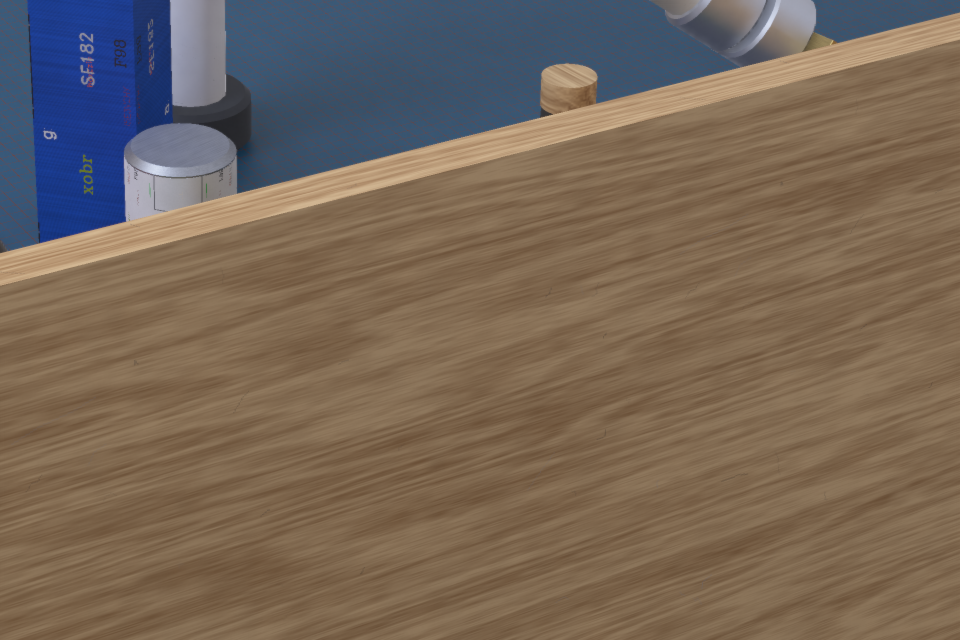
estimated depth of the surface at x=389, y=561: 1.11 meters.
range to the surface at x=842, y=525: 1.24 meters.
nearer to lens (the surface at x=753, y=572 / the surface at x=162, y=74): The surface at x=753, y=572.
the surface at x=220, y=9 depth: 1.95 meters.
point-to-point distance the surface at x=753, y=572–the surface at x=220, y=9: 0.84 meters.
